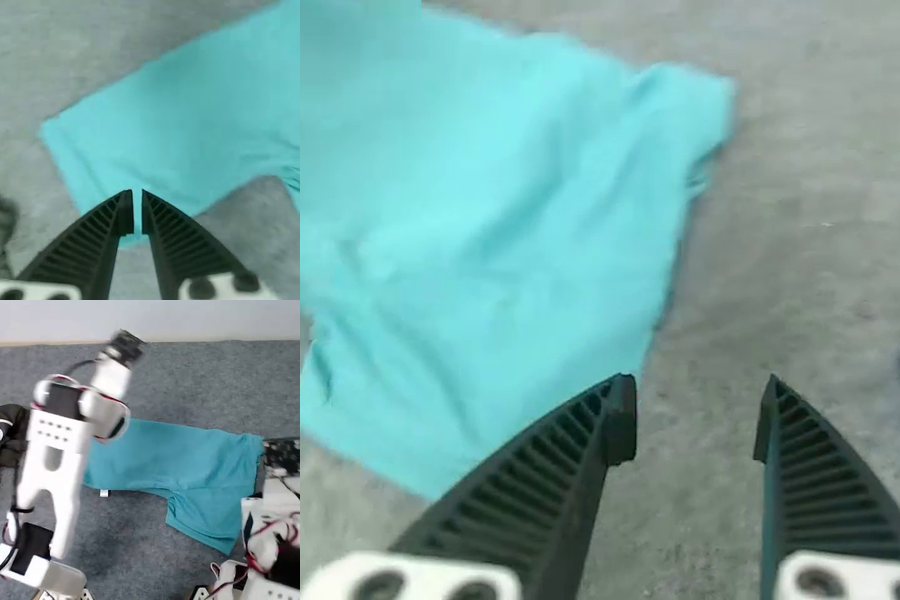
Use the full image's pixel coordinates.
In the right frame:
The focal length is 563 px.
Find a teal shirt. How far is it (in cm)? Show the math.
Pixel: (475, 238)
Edge pixels: (395, 482), (504, 31)
Size in the image = sqrt((504 - 395)^2 + (482 - 31)^2) = 464 px
Physical size ≈ 20.2 cm
Distance = focal length * physical size / size in the image = 563 * 20.2 / 464 = 24.5 cm
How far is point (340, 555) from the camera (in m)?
0.215
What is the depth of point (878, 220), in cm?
28.9
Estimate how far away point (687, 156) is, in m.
0.256
